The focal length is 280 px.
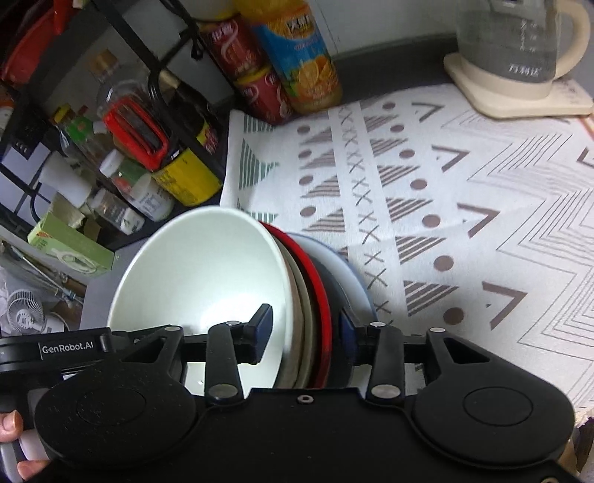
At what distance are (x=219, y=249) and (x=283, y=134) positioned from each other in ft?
0.825

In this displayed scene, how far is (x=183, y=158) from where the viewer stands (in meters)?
0.279

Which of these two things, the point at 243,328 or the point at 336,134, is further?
the point at 336,134

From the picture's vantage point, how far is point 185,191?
31.6cm

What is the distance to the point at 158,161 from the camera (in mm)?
276

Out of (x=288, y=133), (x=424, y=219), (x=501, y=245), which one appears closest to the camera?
(x=501, y=245)

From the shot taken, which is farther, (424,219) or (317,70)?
(317,70)

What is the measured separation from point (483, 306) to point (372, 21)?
1.332 ft

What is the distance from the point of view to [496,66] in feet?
0.686

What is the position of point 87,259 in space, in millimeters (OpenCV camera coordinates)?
(-380, 24, 372)

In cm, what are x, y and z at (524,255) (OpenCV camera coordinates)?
(19.2, 0.8, 18.6)

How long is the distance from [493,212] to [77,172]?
56.3cm

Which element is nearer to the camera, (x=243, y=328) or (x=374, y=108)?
(x=243, y=328)

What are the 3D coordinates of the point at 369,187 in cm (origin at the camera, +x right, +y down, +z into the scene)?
(6.7, -6.1, 27.8)

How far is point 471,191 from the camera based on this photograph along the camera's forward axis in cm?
23.1

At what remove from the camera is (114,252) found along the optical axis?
428mm

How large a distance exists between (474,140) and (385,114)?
11.9 centimetres

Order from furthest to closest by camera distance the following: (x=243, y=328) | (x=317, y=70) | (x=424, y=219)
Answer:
(x=317, y=70) > (x=424, y=219) > (x=243, y=328)

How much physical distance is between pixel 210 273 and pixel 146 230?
0.284m

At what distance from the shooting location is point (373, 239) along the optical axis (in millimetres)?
249

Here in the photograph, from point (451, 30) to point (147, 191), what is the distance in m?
0.538

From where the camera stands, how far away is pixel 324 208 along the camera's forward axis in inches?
11.26

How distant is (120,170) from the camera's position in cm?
31.0
